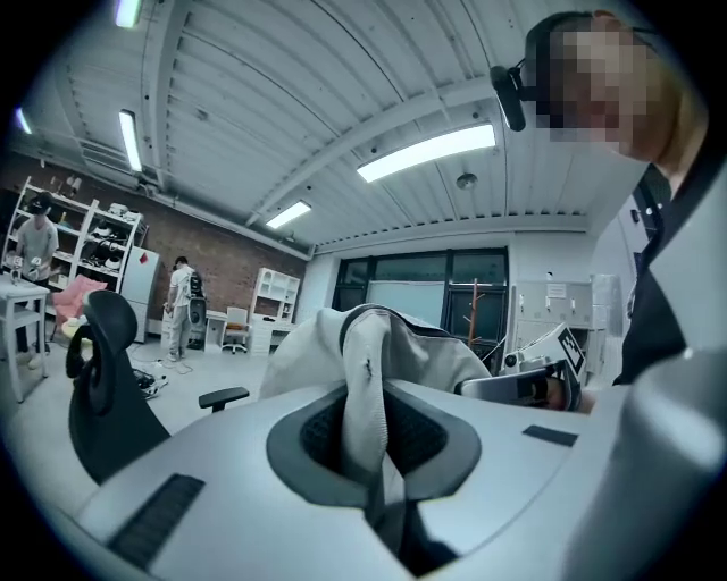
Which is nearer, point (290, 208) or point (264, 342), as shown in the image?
point (290, 208)

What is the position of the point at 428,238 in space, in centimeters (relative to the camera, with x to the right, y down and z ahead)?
(105.8, -94.0, 280.1)

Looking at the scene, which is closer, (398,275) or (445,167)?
(445,167)

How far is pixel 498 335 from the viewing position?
2.25 meters

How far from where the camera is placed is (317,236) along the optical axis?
4.09m

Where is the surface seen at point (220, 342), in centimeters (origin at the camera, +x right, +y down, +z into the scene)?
(-296.8, 99.8, 277.7)

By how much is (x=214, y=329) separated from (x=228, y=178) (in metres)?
2.92

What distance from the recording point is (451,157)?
4.696ft

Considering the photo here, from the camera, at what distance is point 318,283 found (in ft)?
14.56

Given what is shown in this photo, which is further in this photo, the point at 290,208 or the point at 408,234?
the point at 408,234

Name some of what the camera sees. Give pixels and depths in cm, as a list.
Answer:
- shelves [274, 293]: 396.5 cm

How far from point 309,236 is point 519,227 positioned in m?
4.34

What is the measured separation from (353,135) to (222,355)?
398.3 centimetres

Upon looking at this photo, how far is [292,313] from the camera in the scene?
14.477 ft

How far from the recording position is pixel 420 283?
3184 mm

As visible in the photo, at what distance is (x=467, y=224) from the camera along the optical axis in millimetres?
2411

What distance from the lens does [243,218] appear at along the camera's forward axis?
336.8 cm

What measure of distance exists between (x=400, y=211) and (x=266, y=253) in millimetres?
3407
